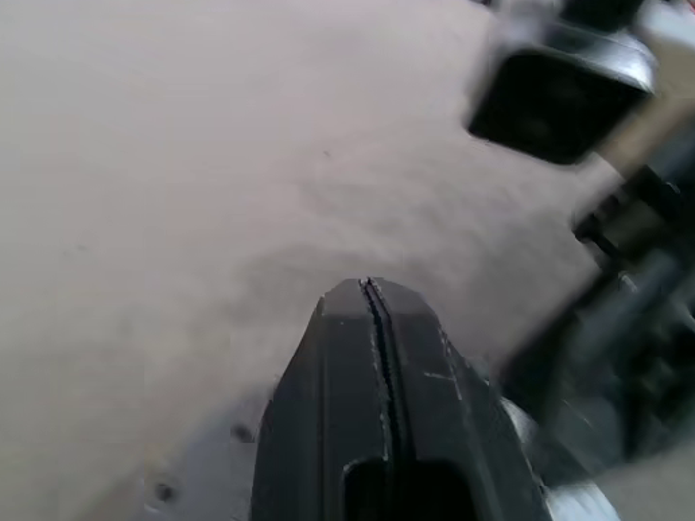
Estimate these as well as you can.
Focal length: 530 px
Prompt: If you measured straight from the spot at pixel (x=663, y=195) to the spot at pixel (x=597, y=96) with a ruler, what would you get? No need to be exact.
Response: 3 cm

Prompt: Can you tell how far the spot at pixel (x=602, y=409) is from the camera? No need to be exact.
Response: 11 cm

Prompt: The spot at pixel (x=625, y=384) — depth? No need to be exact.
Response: 11 cm

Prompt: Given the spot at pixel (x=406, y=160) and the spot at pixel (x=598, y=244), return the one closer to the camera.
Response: The spot at pixel (x=598, y=244)

